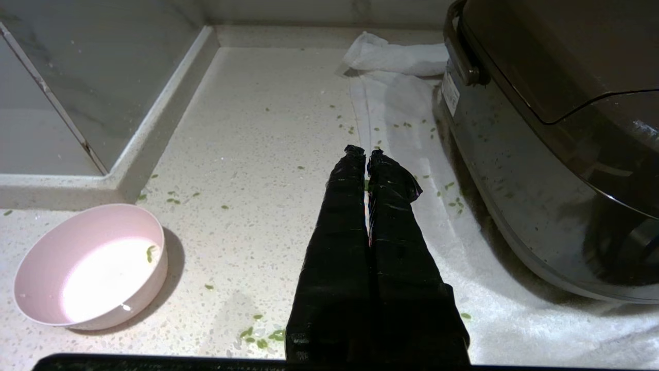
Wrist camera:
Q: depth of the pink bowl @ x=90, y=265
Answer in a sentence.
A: The pink bowl @ x=90, y=265 sits 12.0 inches from the camera.
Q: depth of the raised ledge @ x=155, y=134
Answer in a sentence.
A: The raised ledge @ x=155, y=134 sits 14.5 inches from the camera.
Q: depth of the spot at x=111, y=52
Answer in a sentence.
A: The spot at x=111, y=52 sits 12.5 inches from the camera.
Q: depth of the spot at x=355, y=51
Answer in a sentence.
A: The spot at x=355, y=51 sits 20.6 inches from the camera.
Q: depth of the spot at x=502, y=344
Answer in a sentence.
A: The spot at x=502, y=344 sits 10.7 inches from the camera.
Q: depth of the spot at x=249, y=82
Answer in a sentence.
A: The spot at x=249, y=82 sits 19.1 inches from the camera.
